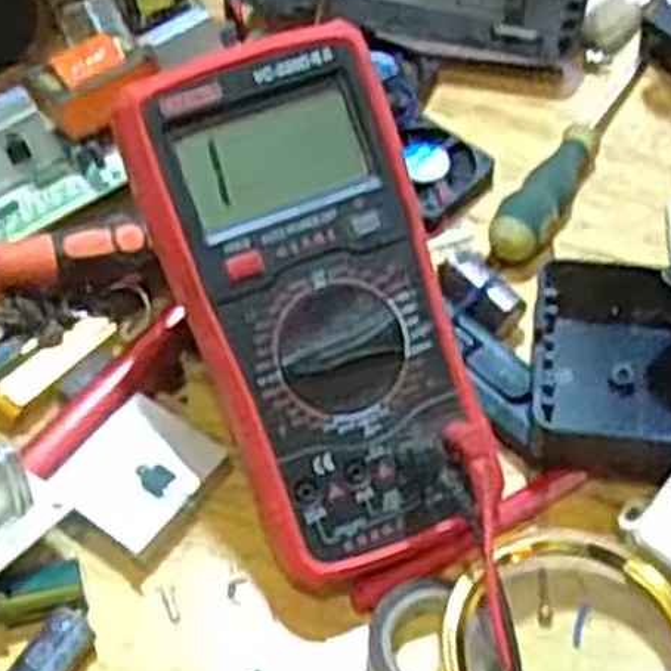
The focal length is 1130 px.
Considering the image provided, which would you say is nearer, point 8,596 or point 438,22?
point 8,596

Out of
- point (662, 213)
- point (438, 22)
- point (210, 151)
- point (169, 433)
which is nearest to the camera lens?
point (210, 151)

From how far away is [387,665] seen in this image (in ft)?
1.261

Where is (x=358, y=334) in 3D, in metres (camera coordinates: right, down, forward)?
(0.008, 0.000, 0.395)

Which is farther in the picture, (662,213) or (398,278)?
(662,213)

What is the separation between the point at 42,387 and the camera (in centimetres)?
45.8

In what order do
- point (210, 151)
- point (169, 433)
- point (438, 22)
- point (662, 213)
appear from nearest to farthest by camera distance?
point (210, 151) < point (169, 433) < point (662, 213) < point (438, 22)

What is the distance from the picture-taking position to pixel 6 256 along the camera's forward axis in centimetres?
45.1

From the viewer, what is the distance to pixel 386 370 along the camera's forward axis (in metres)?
0.398

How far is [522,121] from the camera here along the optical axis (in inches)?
21.80

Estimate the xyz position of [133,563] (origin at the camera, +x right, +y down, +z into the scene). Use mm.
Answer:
(-76, 86, 421)

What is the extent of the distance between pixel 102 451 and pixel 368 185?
0.466 ft

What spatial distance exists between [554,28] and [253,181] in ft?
0.817

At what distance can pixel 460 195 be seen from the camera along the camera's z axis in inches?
20.22

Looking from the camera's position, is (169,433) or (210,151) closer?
(210,151)

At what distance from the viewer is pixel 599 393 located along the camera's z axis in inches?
17.35

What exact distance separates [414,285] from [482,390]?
0.235 ft

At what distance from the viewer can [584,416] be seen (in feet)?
1.424

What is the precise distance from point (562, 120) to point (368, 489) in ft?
0.787

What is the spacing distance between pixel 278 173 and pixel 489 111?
0.201m

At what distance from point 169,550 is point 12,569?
58 mm

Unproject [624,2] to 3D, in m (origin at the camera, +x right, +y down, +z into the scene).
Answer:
(0.144, -0.165, 0.580)

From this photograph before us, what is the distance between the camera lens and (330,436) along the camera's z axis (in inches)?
15.43
